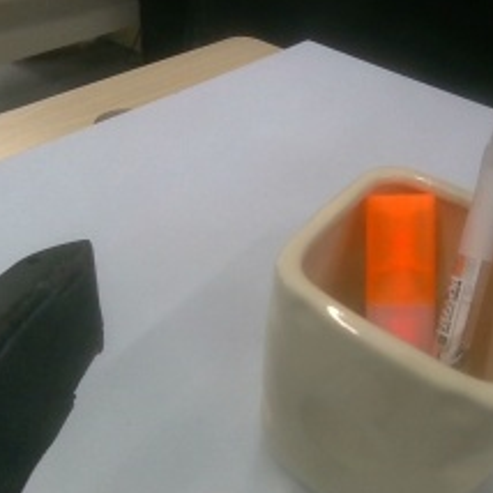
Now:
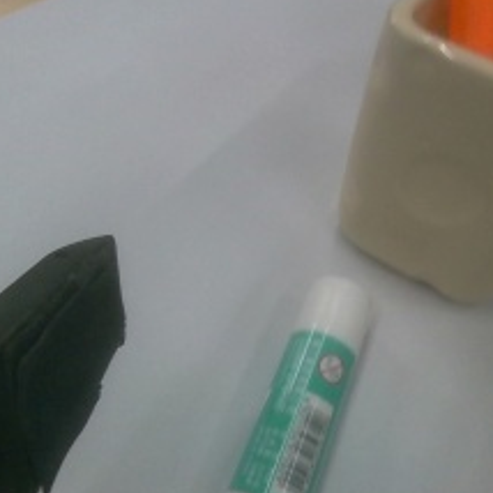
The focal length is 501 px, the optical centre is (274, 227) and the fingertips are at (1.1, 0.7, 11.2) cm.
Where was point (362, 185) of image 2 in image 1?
[274, 407]
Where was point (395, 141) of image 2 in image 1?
[294, 381]
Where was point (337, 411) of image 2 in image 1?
out of view
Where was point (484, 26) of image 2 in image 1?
[399, 252]
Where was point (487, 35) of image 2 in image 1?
[402, 262]
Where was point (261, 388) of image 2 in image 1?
out of view
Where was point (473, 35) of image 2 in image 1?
[388, 263]
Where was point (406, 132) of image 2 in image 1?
[303, 376]
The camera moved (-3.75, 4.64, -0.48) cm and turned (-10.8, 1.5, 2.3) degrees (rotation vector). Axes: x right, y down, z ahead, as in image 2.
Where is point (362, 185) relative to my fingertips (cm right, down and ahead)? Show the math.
Match in image 1: (274, 407)
Lens distortion: small
Without the rotation = (274, 407) rotated by (10.8, -1.5, -2.3) degrees = (266, 306)
Disparity in y = 306 - 185 = 121 px
Pixels from centre = 306 - 227 = 79 px
Depth = (focal length * move down - pixels from centre * move ahead) / disparity = (501 * 4.64 - 79 * (-0.48)) / 121 = (2324.64 - (-37.92)) / 121 = 2362.56 / 121 = 19.5 cm
Right of the camera = (x - centre x) * depth / focal length = (362 - 274) * 19.5 / 501 = 3.4 cm
Down from the camera = (y - centre y) * depth / focal length = (185 - 227) * 19.5 / 501 = -1.6 cm
Offset = (right, down, depth) - fingertips = (3.4, -1.6, 19.5) - (1.1, 0.7, 11.2) = (2.3, -2.3, 8.3) cm
Between the fingers? no
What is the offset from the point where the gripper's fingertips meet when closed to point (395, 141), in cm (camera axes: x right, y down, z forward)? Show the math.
Match in image 1: (294, 381)
Lens distortion: small
Without the rotation = (294, 381) rotated by (10.8, -1.5, -2.3) degrees = (284, 282)
Disparity in y = 282 - 141 = 141 px
Pixels from centre = 282 - 227 = 55 px
Depth = (focal length * move down - pixels from centre * move ahead) / disparity = (501 * 4.64 - 55 * (-0.48)) / 141 = (2324.64 - (-26.4)) / 141 = 2351.04 / 141 = 16.7 cm
Right of the camera = (x - centre x) * depth / focal length = (395 - 274) * 16.7 / 501 = 4.0 cm
Down from the camera = (y - centre y) * depth / focal length = (141 - 227) * 16.7 / 501 = -2.9 cm
Offset = (right, down, depth) - fingertips = (4.0, -2.9, 16.7) - (1.1, 0.7, 11.2) = (2.9, -3.6, 5.5) cm
Between the fingers? no
